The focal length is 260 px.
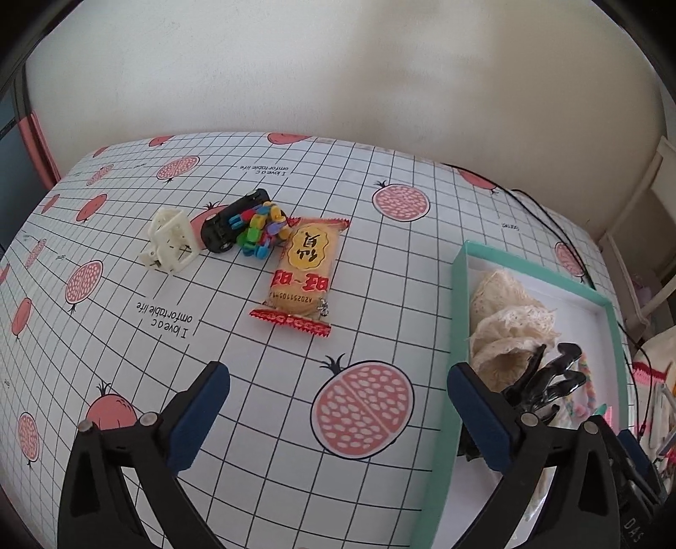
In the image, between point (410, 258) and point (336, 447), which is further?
point (410, 258)

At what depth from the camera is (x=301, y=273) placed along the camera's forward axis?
18.0 centimetres

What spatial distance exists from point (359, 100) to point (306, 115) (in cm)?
9.9

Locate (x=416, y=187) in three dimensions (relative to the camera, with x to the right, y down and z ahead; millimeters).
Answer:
(97, -126, 289)

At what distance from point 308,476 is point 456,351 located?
0.423 feet

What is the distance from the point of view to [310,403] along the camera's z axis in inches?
6.16

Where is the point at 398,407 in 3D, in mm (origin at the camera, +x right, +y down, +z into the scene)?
(41, 77, 157)

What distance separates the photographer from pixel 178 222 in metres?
0.176

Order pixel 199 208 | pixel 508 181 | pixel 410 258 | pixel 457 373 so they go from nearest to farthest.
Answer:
pixel 457 373 < pixel 410 258 < pixel 199 208 < pixel 508 181

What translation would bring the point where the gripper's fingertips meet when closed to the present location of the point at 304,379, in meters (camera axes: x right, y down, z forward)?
(-0.022, 0.024, 0.035)

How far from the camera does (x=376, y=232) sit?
0.791 feet

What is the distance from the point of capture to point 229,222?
0.201 metres

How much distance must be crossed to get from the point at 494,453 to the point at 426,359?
11.7cm

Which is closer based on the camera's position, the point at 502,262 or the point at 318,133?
the point at 502,262

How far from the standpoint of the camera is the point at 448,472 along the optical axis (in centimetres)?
11.0

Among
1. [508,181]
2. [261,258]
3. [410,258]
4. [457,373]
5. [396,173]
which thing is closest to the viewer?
[457,373]

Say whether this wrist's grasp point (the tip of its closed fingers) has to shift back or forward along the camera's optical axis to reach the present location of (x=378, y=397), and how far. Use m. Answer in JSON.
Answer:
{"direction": "forward", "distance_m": 0.030}

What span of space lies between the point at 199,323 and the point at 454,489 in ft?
0.722

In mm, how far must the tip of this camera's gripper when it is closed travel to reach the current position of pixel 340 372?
43

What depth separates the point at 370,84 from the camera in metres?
0.311

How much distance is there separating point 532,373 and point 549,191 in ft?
1.384

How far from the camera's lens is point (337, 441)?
0.144m

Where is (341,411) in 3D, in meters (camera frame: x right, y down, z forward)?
(0.002, 0.078, 0.154)

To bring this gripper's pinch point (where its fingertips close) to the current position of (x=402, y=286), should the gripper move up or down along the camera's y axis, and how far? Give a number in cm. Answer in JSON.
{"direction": "up", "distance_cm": 3.8}

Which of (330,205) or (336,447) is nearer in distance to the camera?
(336,447)

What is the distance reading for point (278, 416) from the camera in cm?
15.0

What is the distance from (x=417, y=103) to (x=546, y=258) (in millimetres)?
297
